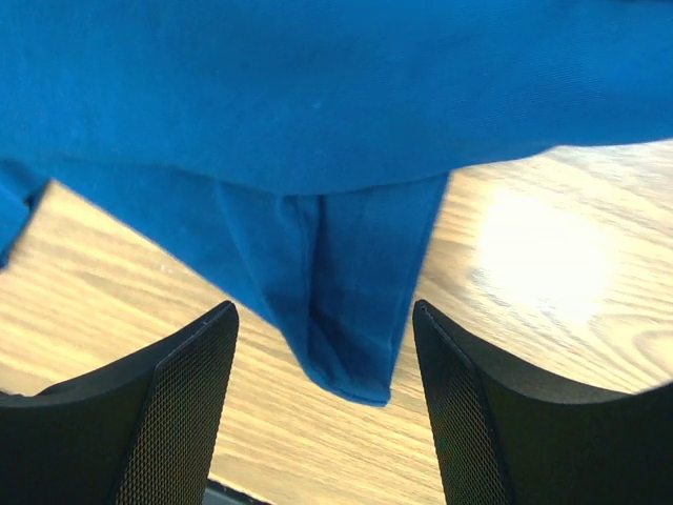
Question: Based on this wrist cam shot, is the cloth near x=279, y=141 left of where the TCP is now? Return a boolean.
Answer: true

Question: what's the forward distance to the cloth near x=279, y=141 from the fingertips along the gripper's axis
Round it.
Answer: 2 in or so.

